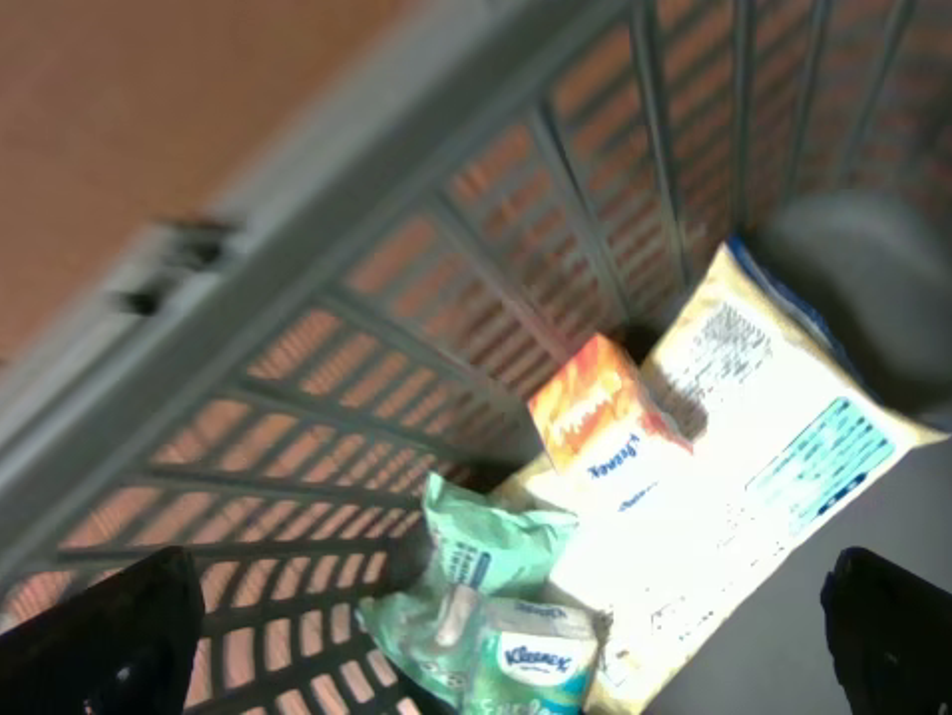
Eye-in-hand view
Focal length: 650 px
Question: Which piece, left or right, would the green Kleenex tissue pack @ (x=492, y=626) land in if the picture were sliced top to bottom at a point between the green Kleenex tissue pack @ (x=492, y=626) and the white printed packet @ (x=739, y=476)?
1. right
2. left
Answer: 2. left

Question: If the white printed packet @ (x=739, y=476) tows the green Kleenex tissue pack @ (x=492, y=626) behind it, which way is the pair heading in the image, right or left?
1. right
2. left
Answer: 1. right

